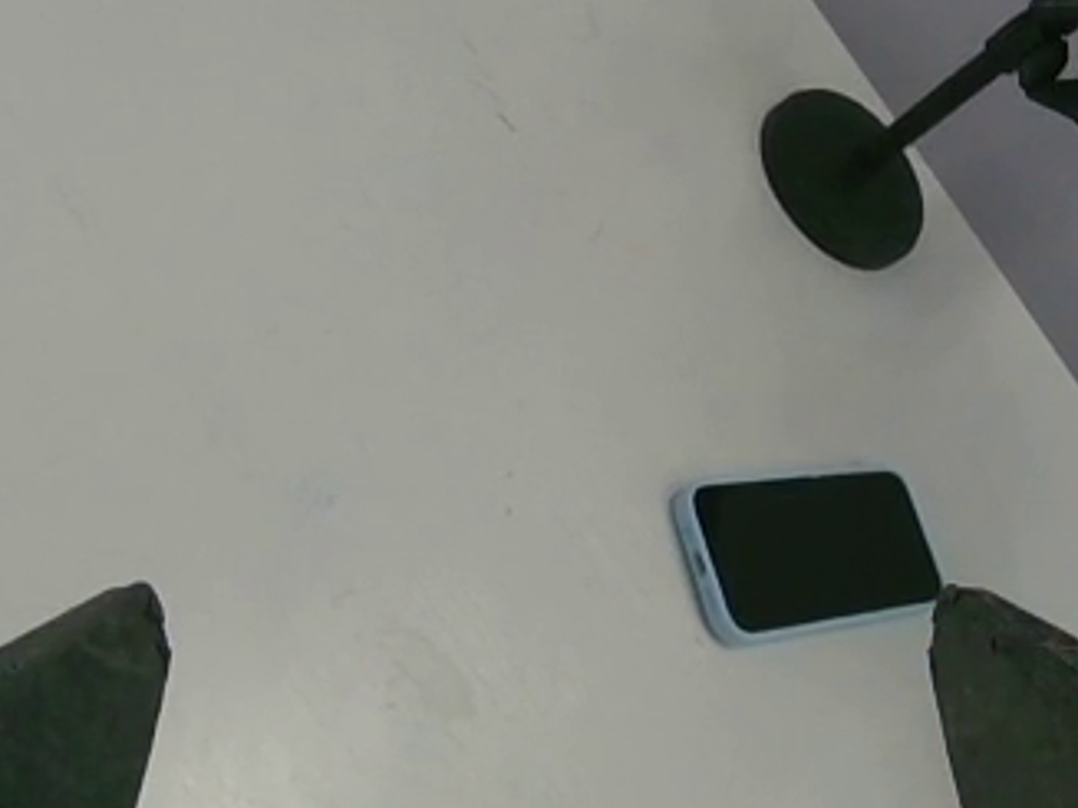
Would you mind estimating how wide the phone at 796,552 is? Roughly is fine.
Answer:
About 7 cm across.
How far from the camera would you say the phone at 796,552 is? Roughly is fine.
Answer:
59 cm from the camera.
